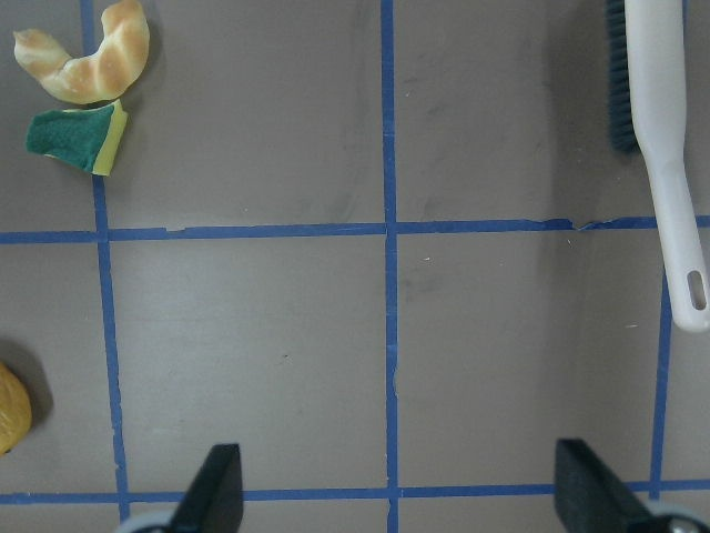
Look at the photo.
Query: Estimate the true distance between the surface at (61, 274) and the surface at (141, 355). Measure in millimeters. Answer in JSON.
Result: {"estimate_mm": 97}
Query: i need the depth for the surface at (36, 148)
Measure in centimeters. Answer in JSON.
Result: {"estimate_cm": 41}
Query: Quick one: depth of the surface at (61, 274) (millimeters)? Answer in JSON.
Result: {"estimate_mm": 442}
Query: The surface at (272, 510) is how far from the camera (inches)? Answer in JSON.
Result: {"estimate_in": 18}
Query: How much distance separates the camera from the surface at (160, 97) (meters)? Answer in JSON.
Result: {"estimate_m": 0.42}
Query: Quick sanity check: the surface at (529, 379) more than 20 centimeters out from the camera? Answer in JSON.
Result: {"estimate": true}
